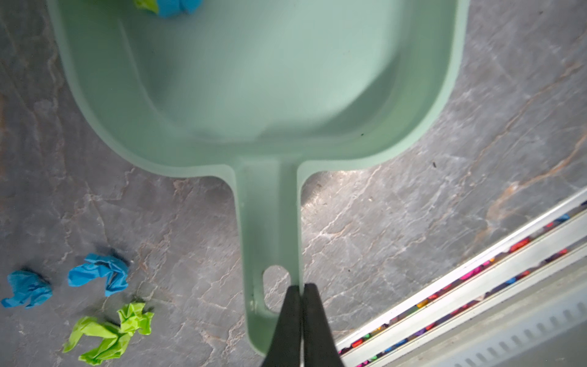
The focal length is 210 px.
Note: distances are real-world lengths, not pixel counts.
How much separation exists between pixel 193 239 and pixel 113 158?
6.3 cm

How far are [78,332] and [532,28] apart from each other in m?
0.32

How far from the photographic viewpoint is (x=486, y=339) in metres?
0.18

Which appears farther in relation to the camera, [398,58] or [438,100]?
[398,58]

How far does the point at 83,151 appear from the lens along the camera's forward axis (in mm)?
113

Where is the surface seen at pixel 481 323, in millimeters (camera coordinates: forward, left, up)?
(177, -159, -114)

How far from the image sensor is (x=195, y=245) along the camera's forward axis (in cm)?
13.9

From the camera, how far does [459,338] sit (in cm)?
18.3

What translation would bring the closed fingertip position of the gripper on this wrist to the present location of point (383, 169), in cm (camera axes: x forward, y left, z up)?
(2.6, -5.1, 5.7)

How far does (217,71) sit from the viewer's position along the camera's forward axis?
3.91 inches

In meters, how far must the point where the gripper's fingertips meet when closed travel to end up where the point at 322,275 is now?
0.06

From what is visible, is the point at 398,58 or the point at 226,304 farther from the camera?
the point at 226,304

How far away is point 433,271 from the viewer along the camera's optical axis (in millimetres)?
152

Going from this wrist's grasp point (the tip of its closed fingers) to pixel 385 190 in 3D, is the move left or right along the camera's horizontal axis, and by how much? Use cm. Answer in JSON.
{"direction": "right", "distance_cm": 5.4}

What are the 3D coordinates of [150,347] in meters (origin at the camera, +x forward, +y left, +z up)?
(0.181, 0.129, -0.137)

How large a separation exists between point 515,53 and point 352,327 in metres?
0.20

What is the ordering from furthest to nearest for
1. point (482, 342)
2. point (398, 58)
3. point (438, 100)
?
point (482, 342) > point (398, 58) > point (438, 100)

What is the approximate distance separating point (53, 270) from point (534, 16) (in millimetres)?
313

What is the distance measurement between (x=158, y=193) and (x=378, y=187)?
0.13 m

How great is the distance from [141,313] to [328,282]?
0.469ft

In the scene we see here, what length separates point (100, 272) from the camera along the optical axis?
0.449 feet

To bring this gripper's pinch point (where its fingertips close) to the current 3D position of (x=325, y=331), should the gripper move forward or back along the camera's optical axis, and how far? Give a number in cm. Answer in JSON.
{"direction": "back", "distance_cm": 2.9}

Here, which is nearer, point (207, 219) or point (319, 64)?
point (319, 64)

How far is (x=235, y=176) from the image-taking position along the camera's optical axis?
0.265 feet

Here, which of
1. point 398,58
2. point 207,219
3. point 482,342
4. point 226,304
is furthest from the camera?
point 482,342

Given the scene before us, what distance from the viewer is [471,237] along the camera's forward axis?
0.14 metres

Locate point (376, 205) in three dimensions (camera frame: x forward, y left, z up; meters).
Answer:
(0.129, -0.050, -0.015)
